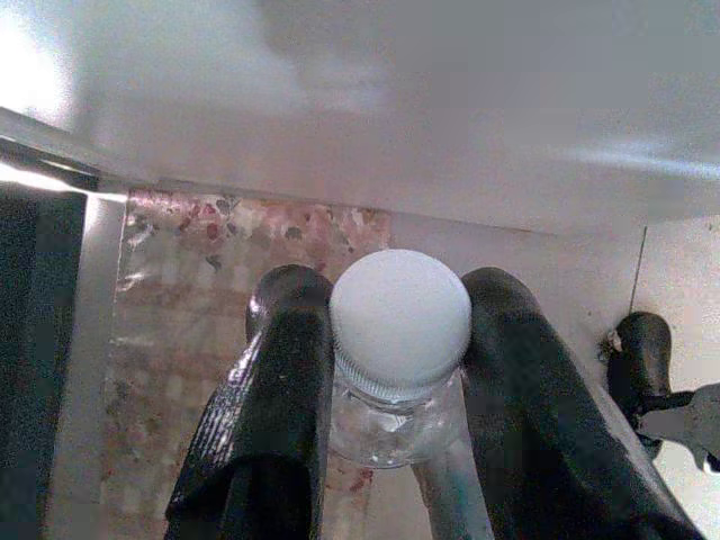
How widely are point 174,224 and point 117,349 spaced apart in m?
0.203

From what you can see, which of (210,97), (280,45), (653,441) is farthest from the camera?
(653,441)

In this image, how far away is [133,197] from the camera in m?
0.650

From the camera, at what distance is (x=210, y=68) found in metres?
0.159

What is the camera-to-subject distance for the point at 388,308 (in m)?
0.085

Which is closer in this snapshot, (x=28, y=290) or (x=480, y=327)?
(x=480, y=327)

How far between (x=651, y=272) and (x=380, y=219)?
0.377 metres

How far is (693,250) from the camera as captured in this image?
613 mm

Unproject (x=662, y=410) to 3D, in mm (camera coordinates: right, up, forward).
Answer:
(355, -168, 535)

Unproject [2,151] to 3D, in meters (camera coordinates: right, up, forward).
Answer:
(-0.398, 0.129, 0.502)

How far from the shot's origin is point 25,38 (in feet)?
0.509

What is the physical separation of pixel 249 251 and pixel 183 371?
7.88 inches

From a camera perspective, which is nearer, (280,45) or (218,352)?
(280,45)

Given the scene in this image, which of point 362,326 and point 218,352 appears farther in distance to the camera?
point 218,352

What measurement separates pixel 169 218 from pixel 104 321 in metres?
0.180

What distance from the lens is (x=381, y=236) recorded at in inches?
24.83

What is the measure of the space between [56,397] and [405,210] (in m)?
0.581

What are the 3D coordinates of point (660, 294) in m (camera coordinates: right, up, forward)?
(0.407, -0.036, 0.617)

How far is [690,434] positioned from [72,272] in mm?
812

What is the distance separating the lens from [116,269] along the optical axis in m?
0.657

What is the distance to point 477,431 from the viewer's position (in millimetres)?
79

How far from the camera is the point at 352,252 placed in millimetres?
634

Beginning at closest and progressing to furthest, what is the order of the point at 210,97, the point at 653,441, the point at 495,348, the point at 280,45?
the point at 495,348 → the point at 280,45 → the point at 210,97 → the point at 653,441
